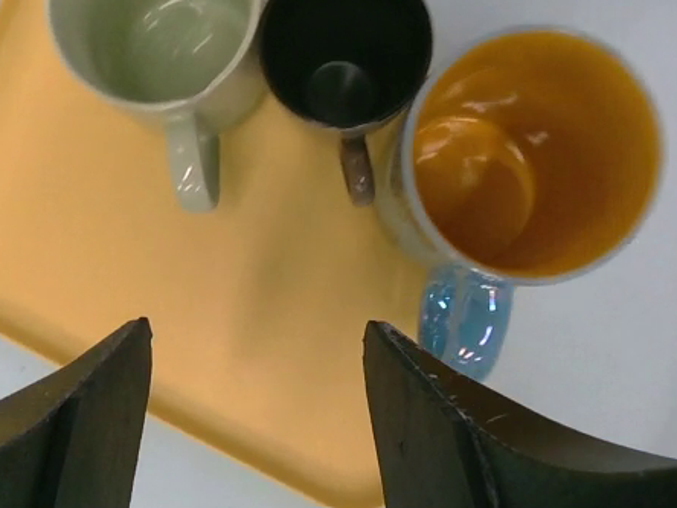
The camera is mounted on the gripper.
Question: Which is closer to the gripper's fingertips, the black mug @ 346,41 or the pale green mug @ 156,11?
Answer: the black mug

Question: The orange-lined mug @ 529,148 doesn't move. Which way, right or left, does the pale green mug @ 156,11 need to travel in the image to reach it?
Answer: right

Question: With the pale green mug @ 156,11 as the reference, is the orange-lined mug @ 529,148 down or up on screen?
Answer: down

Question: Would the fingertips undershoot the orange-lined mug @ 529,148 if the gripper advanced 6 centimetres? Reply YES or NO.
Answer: YES

